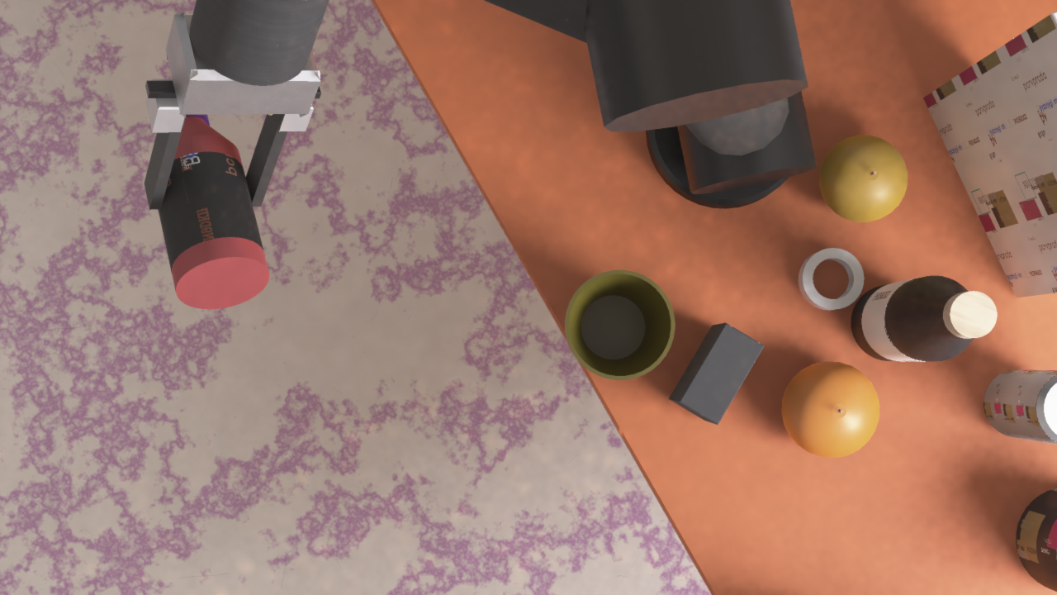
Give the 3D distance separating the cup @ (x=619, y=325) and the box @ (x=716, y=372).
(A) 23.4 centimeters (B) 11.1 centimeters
B
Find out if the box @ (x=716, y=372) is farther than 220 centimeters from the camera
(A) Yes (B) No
B
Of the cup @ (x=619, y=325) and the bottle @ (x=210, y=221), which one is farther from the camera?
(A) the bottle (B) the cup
B
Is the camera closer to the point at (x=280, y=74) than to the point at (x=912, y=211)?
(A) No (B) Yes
B
